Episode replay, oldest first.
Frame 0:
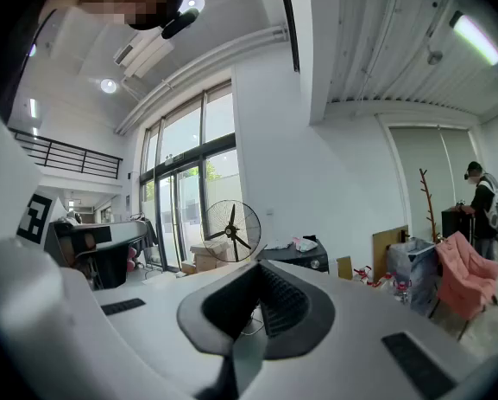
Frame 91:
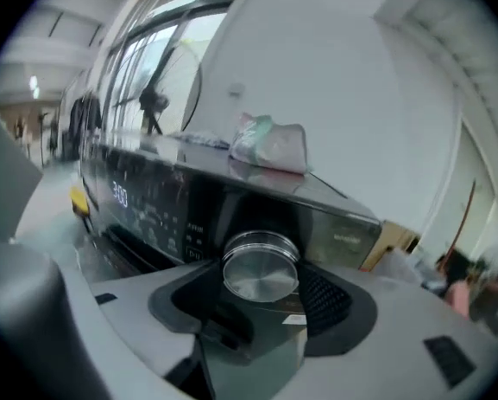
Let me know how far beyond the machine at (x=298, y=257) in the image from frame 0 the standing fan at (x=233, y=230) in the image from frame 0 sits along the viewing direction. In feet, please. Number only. 2.9
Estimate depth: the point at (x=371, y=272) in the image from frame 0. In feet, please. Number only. 4.4
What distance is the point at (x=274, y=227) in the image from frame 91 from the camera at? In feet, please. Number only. 0.3
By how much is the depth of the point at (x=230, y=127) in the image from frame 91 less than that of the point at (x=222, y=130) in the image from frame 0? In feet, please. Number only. 6.4
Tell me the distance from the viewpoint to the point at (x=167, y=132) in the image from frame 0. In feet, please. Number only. 12.6
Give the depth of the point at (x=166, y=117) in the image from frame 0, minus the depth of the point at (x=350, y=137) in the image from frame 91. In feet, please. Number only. 10.6
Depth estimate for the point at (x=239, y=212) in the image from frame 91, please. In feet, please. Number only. 0.3
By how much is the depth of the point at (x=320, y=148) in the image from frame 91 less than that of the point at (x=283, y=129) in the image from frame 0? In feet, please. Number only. 3.8
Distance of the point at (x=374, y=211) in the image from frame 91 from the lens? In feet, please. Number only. 2.7
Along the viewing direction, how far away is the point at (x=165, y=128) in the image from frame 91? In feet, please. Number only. 3.0
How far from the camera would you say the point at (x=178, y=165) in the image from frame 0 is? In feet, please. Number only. 10.9
